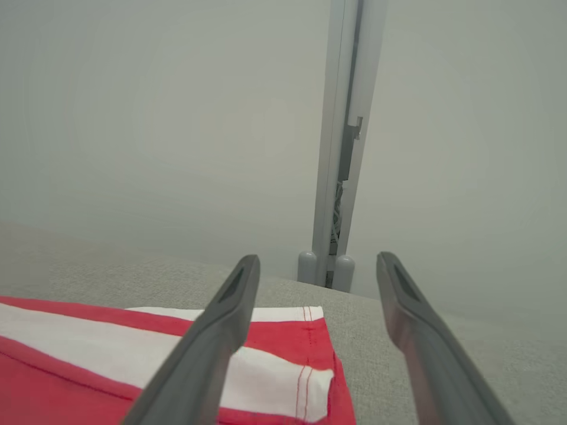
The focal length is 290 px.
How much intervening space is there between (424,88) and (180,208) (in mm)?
518

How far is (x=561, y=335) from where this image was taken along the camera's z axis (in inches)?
18.33

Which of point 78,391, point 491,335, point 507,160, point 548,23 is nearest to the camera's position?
point 78,391

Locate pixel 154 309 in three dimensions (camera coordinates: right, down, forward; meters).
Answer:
(-0.108, 0.081, 0.248)

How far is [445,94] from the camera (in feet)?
1.345

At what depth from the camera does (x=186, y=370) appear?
0.062 meters

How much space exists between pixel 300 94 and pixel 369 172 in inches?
6.67

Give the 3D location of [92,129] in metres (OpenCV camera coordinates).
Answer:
(-0.395, -0.171, 0.652)

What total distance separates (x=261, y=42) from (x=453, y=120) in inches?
12.30

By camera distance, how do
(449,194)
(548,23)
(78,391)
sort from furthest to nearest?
(449,194) → (548,23) → (78,391)

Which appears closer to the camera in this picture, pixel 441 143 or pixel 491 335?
pixel 491 335

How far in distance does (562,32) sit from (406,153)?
0.238 m

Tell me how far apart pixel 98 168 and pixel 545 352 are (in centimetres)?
81.8

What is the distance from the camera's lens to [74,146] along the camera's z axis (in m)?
0.689

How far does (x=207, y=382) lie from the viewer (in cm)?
6.1

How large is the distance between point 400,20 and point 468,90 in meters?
0.134

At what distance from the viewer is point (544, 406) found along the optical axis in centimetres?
16.2

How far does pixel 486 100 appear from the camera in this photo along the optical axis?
39.2 centimetres

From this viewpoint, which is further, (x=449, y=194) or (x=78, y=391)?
(x=449, y=194)

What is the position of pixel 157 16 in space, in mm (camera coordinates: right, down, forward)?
(-202, -317, 511)

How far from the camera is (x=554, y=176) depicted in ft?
1.275

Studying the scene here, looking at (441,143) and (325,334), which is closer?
(325,334)

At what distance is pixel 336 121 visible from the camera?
478mm
